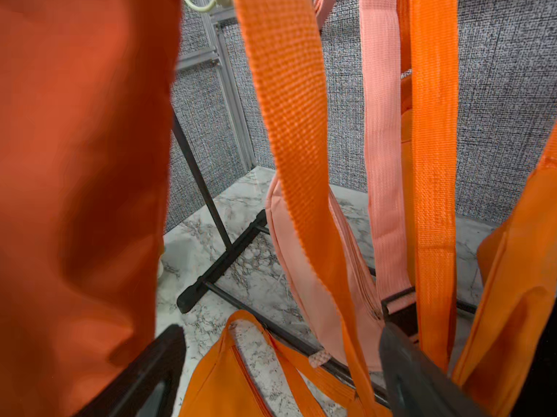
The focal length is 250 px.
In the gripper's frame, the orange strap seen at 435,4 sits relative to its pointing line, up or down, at 0.123 m up.
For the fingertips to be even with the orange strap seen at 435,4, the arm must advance 0.128 m.
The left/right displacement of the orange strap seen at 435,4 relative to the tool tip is 0.094 m to the right.
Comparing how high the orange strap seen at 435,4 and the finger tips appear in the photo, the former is higher.
